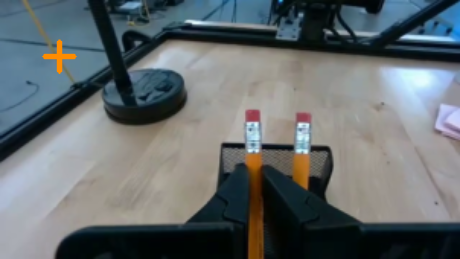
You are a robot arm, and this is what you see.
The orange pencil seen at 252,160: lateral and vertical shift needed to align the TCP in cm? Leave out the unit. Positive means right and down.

[+0.0, -0.5]

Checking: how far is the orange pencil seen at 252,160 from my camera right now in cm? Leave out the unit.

10.9

